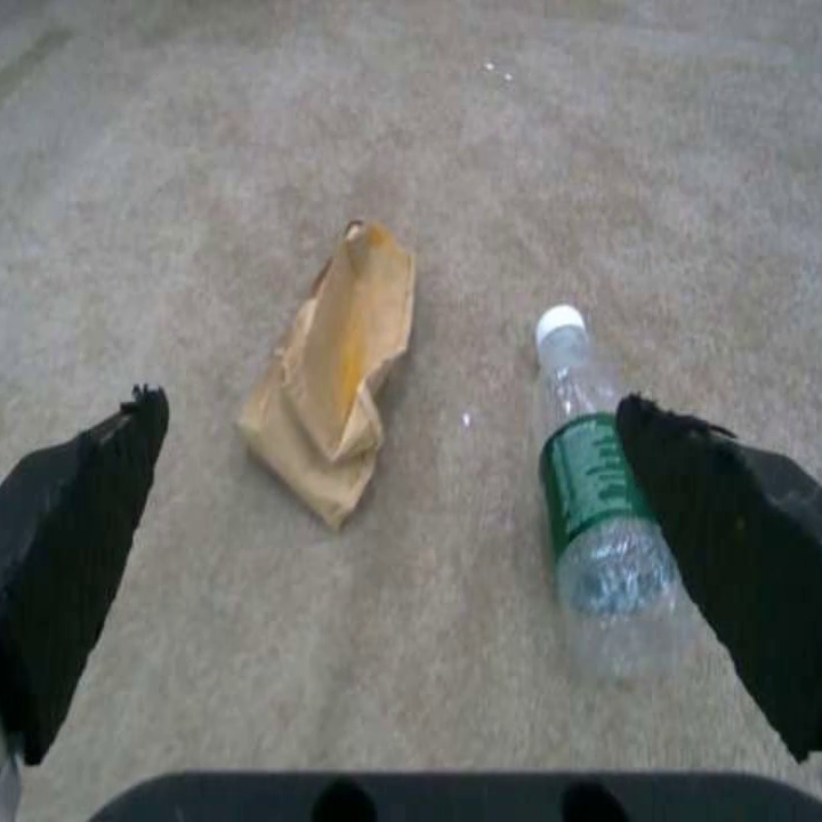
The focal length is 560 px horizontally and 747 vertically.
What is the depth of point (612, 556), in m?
0.245
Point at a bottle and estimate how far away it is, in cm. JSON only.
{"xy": [619, 586], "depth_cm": 24.3}
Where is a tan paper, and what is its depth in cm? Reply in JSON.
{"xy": [311, 420], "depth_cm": 29.0}
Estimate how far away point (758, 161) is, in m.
0.511
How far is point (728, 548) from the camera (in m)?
0.092
